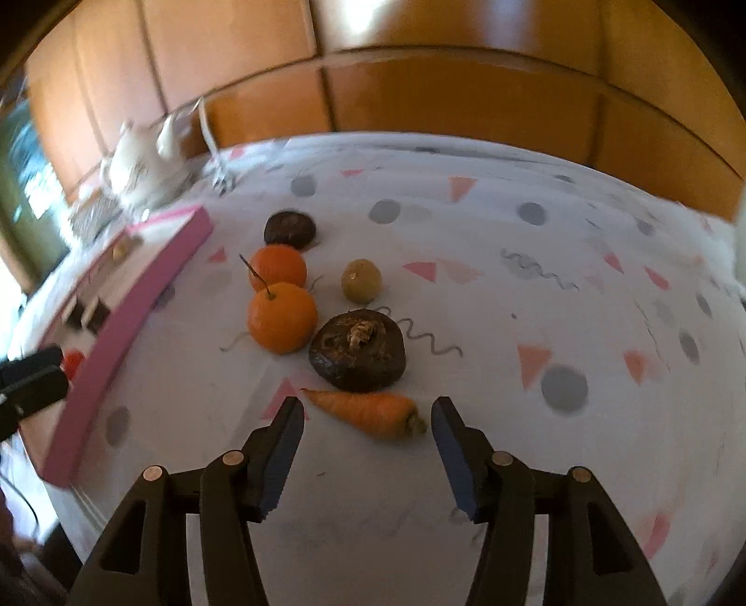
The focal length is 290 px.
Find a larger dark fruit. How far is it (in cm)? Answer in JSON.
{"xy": [355, 352], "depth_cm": 13.3}
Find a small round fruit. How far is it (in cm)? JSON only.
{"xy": [280, 316], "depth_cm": 14.5}
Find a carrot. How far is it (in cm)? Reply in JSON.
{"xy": [382, 415], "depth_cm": 11.5}
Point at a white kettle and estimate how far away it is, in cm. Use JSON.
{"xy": [146, 173], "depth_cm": 31.8}
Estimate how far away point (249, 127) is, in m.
0.382
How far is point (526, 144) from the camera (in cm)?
28.8
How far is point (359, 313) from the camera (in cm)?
14.7
